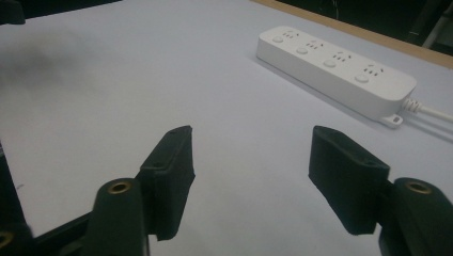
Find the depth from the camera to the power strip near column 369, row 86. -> 24.9 cm.
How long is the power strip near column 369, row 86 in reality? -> 18.8 cm.
